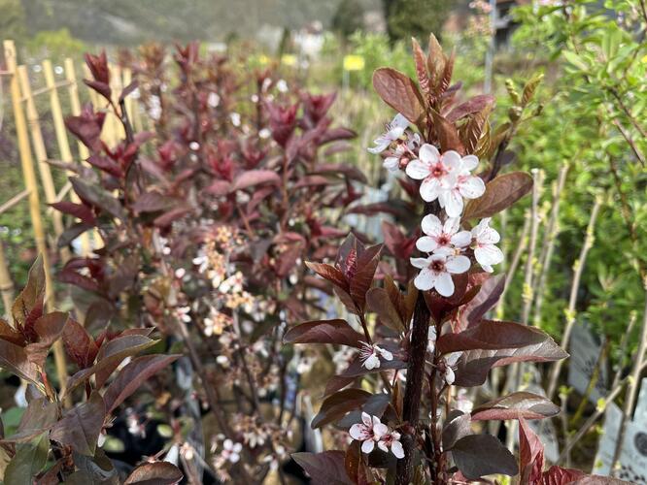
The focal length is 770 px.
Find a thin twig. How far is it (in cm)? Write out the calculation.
Position in the image: (573, 293)
Edges: (550, 398), (598, 196)
Apparent size = √((598 − 550)² + (398 − 196)²) = 208 px
True size ≈ 14.1 cm
Depth = focal length × true size ÷ apparent size = 770 × 14.1 ÷ 208 = 52.2 cm
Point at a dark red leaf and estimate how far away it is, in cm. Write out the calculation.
Position in the image: (516, 407)
Edges: (472, 411), (559, 406)
Apparent size = √((559 − 472)² + (411 − 406)²) = 87 px
True size ≈ 3.5 cm
Depth = focal length × true size ÷ apparent size = 770 × 3.5 ÷ 87 = 31.0 cm
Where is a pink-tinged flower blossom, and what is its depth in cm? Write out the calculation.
Position in the image: (459, 182)
Edges: (455, 216), (463, 156)
Apparent size = √((463 − 455)² + (216 − 156)²) = 61 px
True size ≈ 2.1 cm
Depth = focal length × true size ÷ apparent size = 770 × 2.1 ÷ 61 = 26.5 cm
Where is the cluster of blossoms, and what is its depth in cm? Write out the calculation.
Position in the image: (451, 198)
Edges: (400, 114), (464, 272)
Apparent size = √((464 − 400)² + (272 − 114)²) = 170 px
True size ≈ 5.8 cm
Depth = focal length × true size ÷ apparent size = 770 × 5.8 ÷ 170 = 26.3 cm
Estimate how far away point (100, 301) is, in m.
0.47
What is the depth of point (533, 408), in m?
0.31
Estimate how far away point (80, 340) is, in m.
0.31
